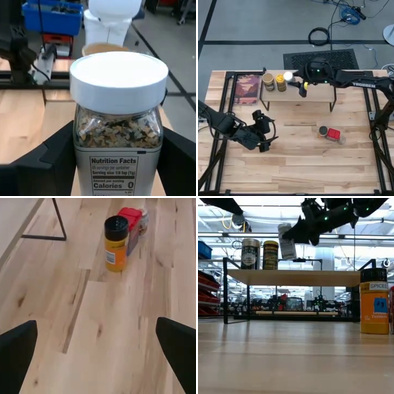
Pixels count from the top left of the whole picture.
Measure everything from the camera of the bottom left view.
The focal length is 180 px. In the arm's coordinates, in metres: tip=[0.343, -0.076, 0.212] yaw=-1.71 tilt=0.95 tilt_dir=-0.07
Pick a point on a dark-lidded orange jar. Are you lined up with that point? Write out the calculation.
Dark-lidded orange jar: at (115, 242)
Going straight down, the gripper lands at: (101, 383)
Offset right in the image: about 0.042 m
Offset up in the image: about 0.223 m
Image right, in the arm's axes = (cos(yaw), sin(yaw)) = (cos(-1.71), sin(-1.71)) = (-0.139, -0.990)
Image up, in the arm's axes = (-sin(yaw), cos(yaw)) = (0.990, -0.139)
Move = offset right * image right + offset up * image up = 0.042 * (-0.139, -0.990) + 0.223 * (0.990, -0.139) = (0.215, -0.073) m
Goal = tip + move = (0.343, -0.076) + (0.215, -0.073) = (0.558, -0.149) m
Distance to move = sqrt(0.215^2 + (-0.073)^2) = 0.227 m
Lined up (within 0.02 m)? 0.227 >= 0.02, so no
